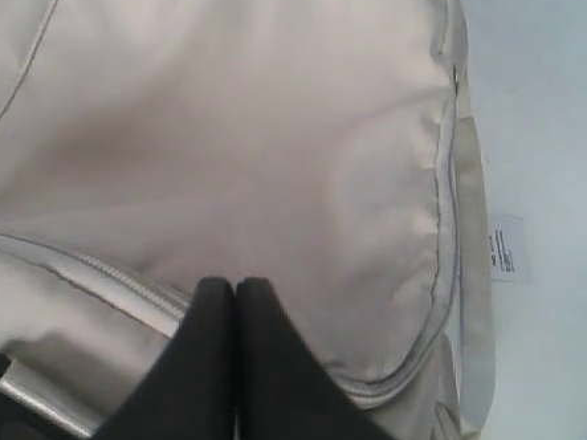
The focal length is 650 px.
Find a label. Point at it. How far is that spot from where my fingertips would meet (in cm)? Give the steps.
Where the fingertips would meet: pixel (233, 326), depth ~ 12.0 cm
Label: pixel (508, 241), depth ~ 47.4 cm
Ahead = object depth - fingertip depth = 47.4 - 12.0 = 35.4 cm
Right of the fingertips ~ 20.3 cm
Down from the fingertips ~ 3.2 cm
Straight-line distance = sqrt(ahead**2 + right**2 + down**2) = sqrt(35.4**2 + 20.3**2 + 3.2**2) = 40.9 cm
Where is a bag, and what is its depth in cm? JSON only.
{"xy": [187, 72], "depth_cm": 34.2}
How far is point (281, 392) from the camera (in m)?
0.079
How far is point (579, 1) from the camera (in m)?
0.647
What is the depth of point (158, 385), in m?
0.081
